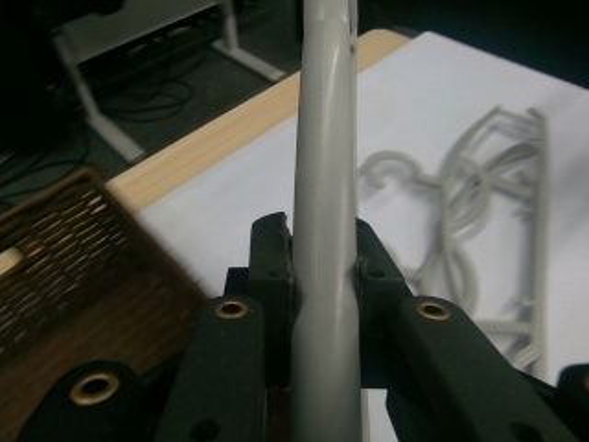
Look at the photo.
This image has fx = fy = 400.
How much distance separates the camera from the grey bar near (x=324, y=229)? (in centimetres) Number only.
8.7
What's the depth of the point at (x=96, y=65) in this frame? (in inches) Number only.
74.3
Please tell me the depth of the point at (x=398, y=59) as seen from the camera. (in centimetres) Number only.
63.8
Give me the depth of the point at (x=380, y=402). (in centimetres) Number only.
32.0
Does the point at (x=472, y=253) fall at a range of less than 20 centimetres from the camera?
No.
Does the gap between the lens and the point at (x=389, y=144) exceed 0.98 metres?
No.
